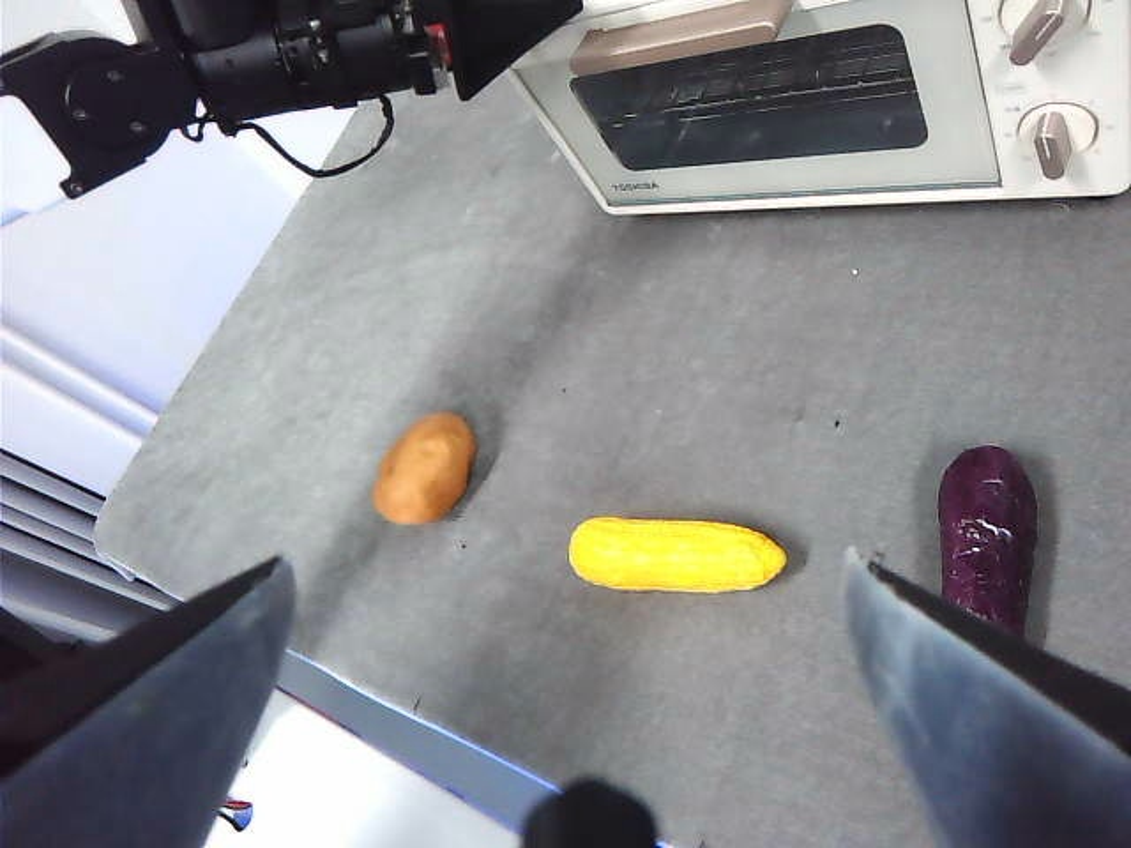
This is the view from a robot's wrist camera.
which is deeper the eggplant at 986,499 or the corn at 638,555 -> The corn
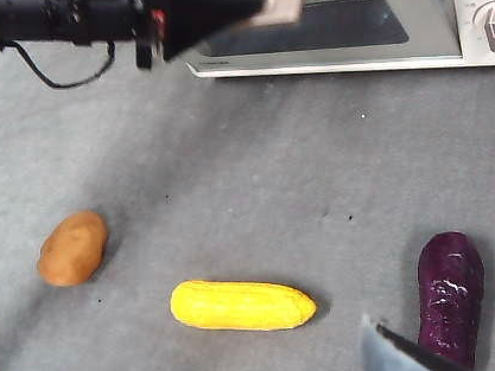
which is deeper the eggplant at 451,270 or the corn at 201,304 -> The corn
